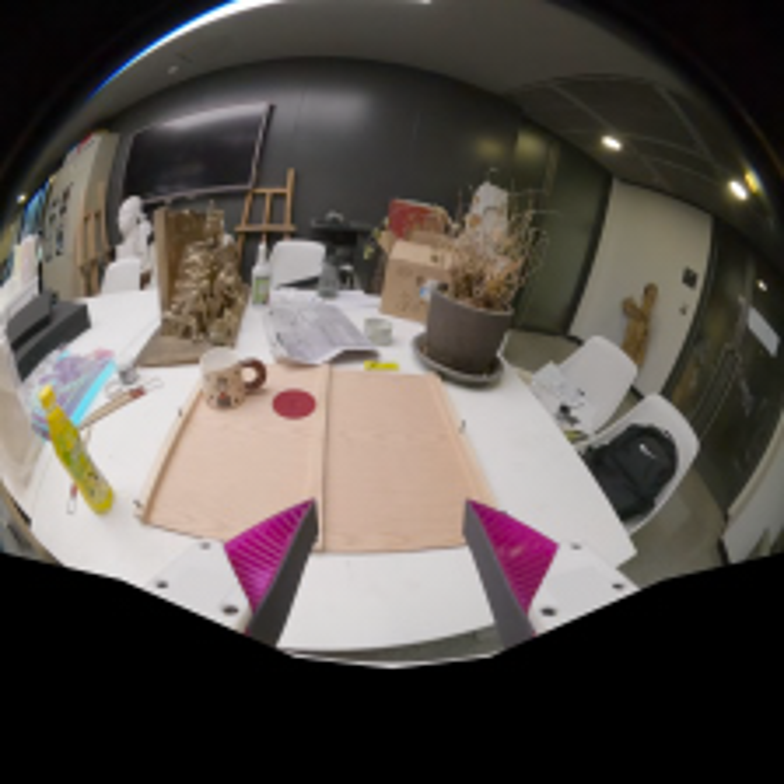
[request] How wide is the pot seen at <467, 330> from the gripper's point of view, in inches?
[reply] 7.5 in
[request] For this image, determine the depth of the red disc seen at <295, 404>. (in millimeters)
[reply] Roughly 600 mm from the viewpoint.
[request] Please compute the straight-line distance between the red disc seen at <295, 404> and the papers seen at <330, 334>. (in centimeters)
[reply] Roughly 32.2 cm.
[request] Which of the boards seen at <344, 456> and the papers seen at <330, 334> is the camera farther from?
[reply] Farther: the papers
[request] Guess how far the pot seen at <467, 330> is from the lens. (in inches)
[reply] It's 28.6 in away.
